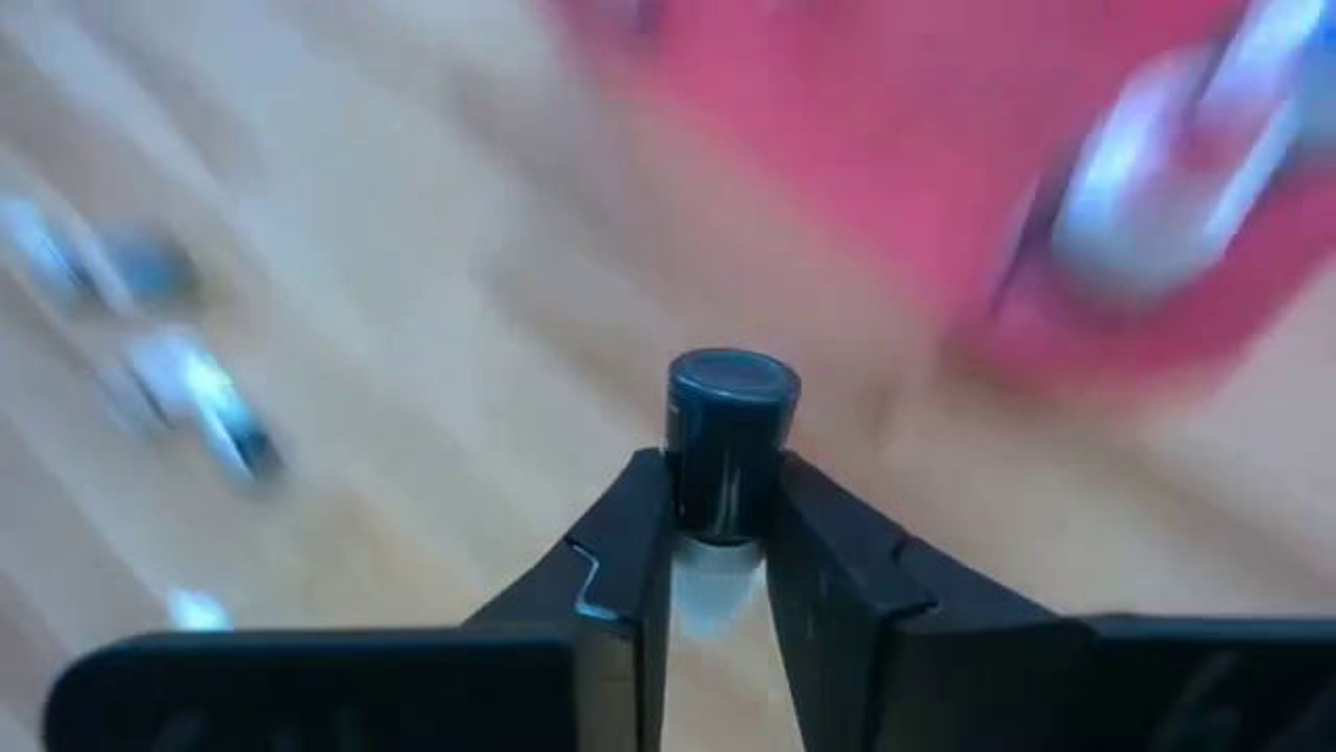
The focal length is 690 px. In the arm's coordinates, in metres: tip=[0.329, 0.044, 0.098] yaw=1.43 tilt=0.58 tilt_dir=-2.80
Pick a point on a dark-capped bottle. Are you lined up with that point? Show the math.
Dark-capped bottle: pixel (729, 452)
Spot straight below the gripper: (731, 490)
Gap right in the picture ≈ 0.004 m
Gap up in the picture ≈ 0.006 m
Picture right, in the arm's axes = (cos(yaw), sin(yaw)) = (cos(1.43), sin(1.43)) = (0.140, 0.990)
Picture up, in the arm's axes = (-sin(yaw), cos(yaw)) = (-0.990, 0.140)
Move = gap right · picture right + gap up · picture up = 0.004 · (0.140, 0.990) + 0.006 · (-0.990, 0.140) = (-0.005, 0.005) m
Goal = tip + move = (0.329, 0.044) + (-0.005, 0.005) = (0.324, 0.049) m
Length of the move = √((-0.005)² + 0.005²) = 0.007 m
Lined up (within 0.02 m)? 0.007 < 0.02, so yes
